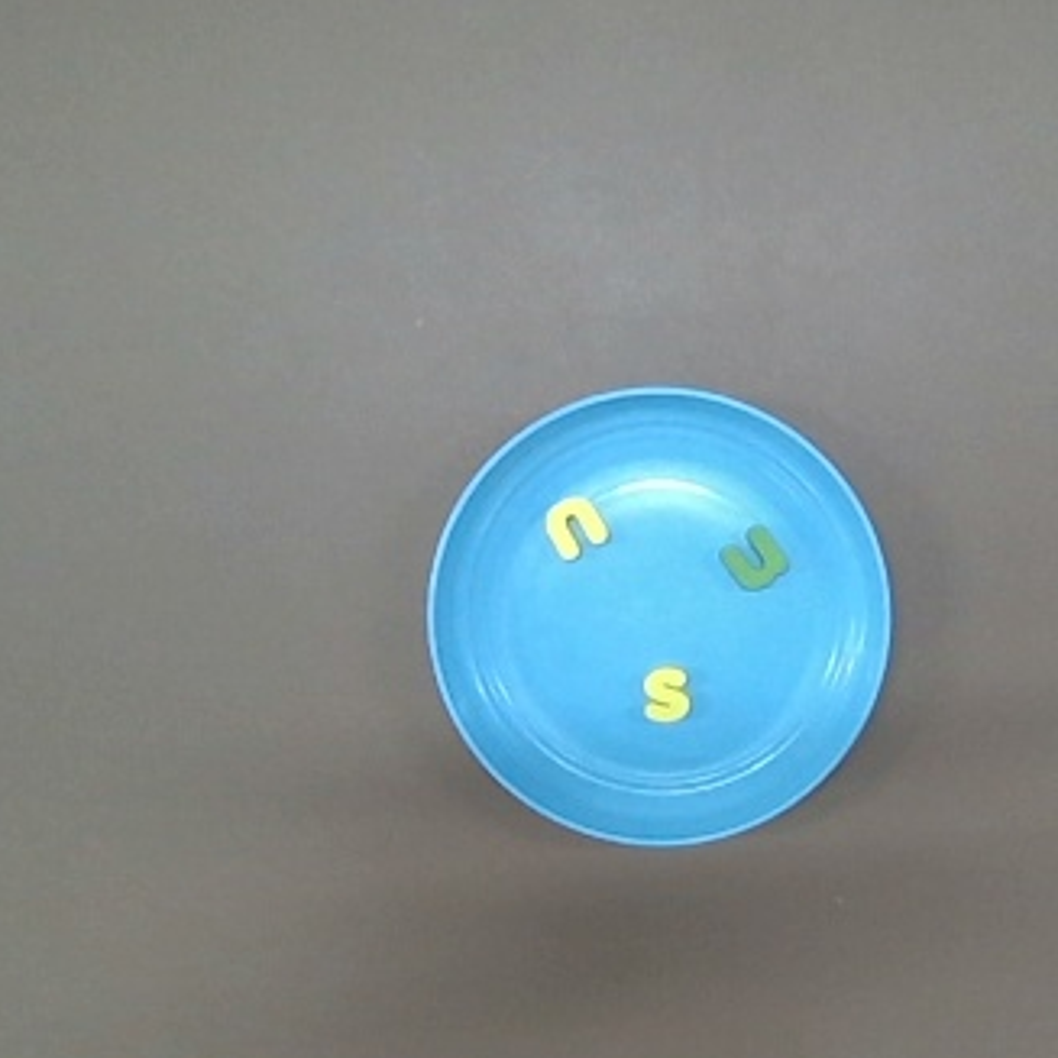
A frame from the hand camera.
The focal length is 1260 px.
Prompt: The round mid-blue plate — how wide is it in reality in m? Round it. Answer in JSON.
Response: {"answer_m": 0.20}

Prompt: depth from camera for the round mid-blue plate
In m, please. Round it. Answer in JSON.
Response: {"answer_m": 0.55}

